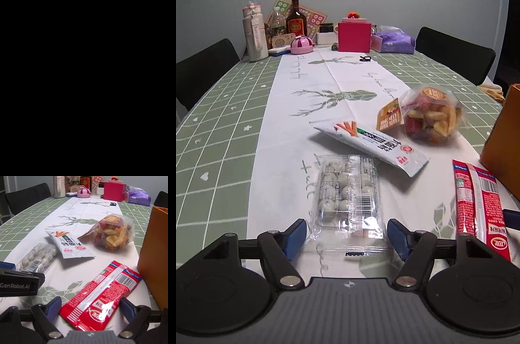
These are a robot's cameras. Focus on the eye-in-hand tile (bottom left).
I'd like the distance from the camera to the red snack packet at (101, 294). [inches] 6.0 in.
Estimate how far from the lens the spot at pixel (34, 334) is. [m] 0.050 m.
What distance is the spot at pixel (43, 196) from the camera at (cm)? 80.1 cm.
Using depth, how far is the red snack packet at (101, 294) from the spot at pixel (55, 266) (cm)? 10.4 cm.
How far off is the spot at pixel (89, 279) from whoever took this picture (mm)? 189 mm.
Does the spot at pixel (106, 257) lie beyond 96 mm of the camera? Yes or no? Yes.
